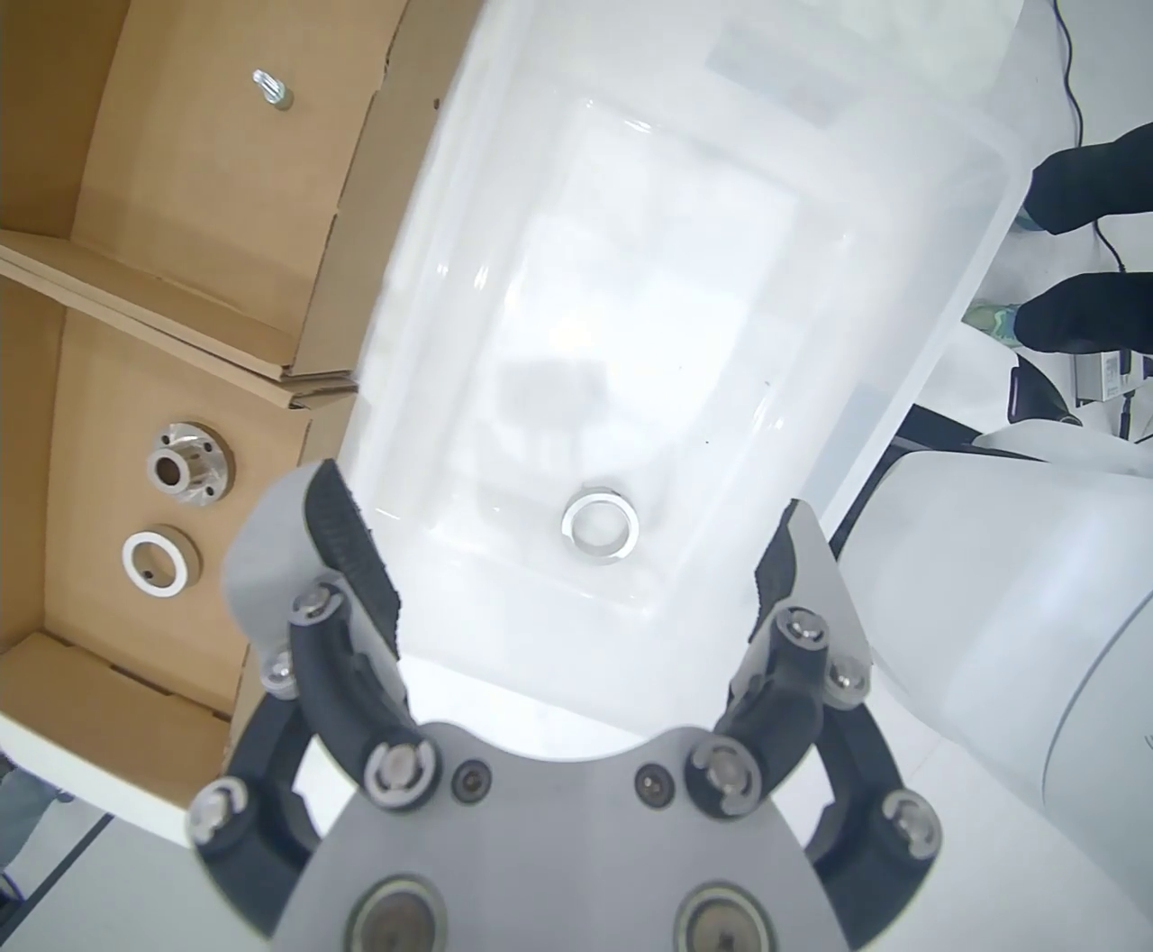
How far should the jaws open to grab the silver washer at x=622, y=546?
5.1 centimetres
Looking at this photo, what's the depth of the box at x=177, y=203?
23.6 centimetres
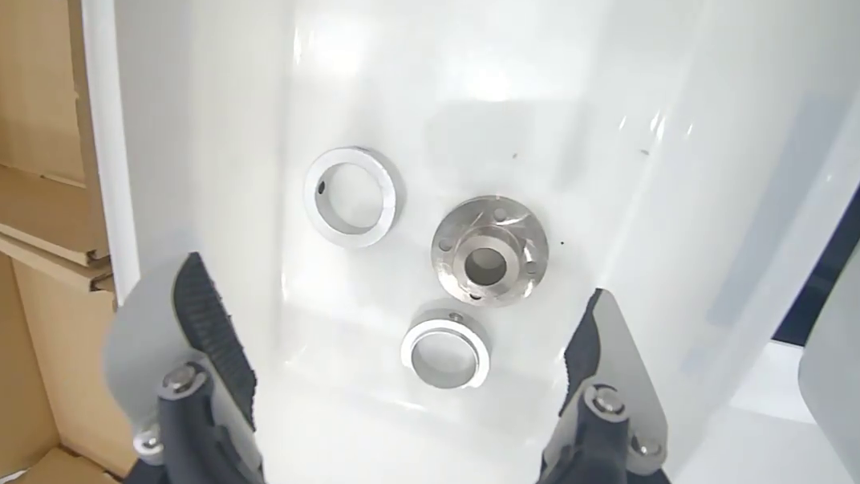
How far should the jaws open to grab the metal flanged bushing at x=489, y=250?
5.3 centimetres
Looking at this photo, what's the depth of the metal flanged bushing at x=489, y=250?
17.4 centimetres
